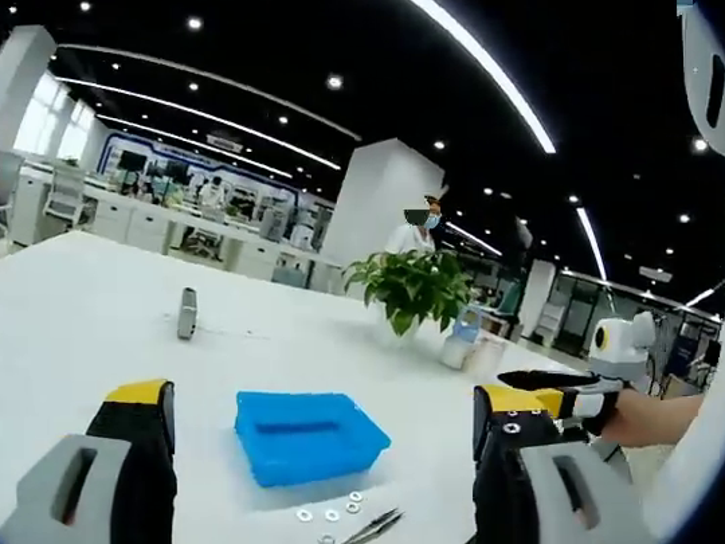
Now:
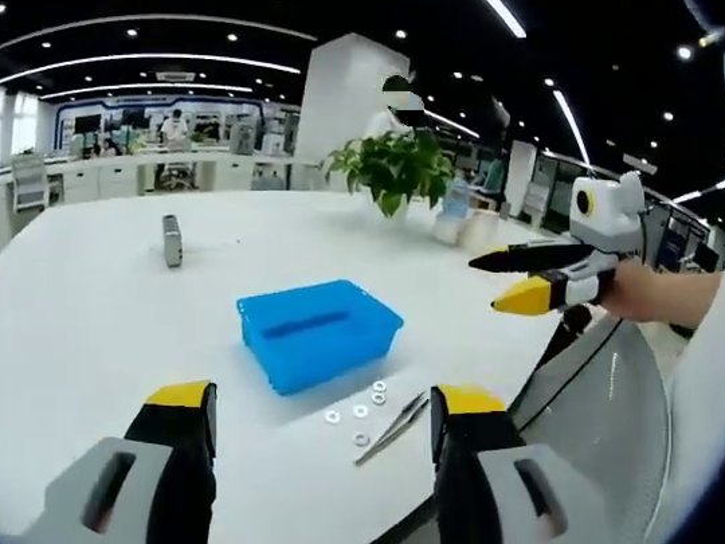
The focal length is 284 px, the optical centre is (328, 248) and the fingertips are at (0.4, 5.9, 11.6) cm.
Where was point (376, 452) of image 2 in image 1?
out of view
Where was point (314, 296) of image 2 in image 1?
[311, 404]
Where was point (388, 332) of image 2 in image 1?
[374, 450]
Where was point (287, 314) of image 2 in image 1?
[282, 416]
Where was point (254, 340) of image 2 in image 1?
[247, 432]
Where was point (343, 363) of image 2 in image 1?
[324, 470]
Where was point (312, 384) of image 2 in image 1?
[291, 483]
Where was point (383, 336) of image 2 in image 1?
[368, 453]
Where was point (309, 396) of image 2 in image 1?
[286, 493]
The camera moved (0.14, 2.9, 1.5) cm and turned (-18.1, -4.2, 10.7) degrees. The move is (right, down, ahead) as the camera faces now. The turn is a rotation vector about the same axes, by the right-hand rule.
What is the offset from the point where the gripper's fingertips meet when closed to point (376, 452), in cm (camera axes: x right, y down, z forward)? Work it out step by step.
In image 1: out of view, so can't triangulate
Depth by eye ≈ 20.4 cm
Right of the camera ≈ 4.3 cm
Down from the camera ≈ 18.3 cm
Offset = (right, down, depth) - fingertips = (4.3, 18.3, 20.4) - (0.4, 5.9, 11.6) = (3.9, 12.4, 8.8) cm
Between the fingers? no
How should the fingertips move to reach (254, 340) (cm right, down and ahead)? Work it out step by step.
In image 1: (247, 432)
Lens distortion: too large to triangulate
Depth by eye ≈ 27.5 cm
Right of the camera ≈ -7.6 cm
Down from the camera ≈ 9.5 cm
Offset = (right, down, depth) - fingertips = (-7.6, 9.5, 27.5) - (0.4, 5.9, 11.6) = (-8.0, 3.6, 15.9) cm
Between the fingers? no
